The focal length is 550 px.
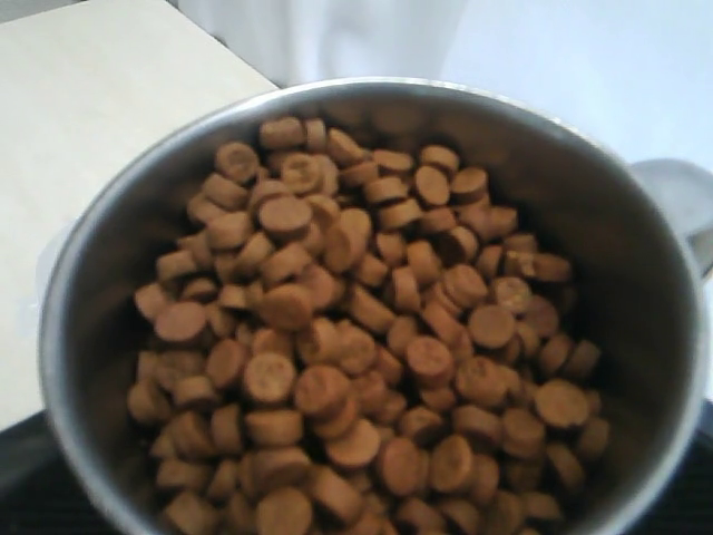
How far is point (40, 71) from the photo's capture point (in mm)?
539

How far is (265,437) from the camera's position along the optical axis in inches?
2.46

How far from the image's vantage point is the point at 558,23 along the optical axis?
12.94 inches

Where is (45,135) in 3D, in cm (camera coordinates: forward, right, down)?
(47.7, -26.7, -9.5)

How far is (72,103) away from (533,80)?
40.8cm

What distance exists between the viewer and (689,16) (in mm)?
284

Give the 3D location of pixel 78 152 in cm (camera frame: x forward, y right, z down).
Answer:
(46.9, -23.5, -8.0)

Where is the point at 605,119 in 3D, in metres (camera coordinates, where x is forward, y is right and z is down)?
(0.342, 0.154, -0.078)

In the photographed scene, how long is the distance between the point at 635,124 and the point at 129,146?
39.6 centimetres

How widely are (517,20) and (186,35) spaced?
41.6 centimetres

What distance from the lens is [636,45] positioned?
1.008ft

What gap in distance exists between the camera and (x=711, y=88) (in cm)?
29.5

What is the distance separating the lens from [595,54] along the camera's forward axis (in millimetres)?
324

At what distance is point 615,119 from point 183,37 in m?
0.477

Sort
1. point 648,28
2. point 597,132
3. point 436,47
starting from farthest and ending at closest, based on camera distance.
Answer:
point 436,47 > point 597,132 > point 648,28

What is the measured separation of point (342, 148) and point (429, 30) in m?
0.342

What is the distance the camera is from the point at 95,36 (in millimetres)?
597

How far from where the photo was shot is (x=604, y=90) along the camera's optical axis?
333mm

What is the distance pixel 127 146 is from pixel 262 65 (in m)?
0.180

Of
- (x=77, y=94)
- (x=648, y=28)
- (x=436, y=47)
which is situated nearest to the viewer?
(x=648, y=28)

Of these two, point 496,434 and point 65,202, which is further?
point 65,202

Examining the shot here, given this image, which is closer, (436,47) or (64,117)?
(436,47)

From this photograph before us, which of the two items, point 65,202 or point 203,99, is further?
point 203,99
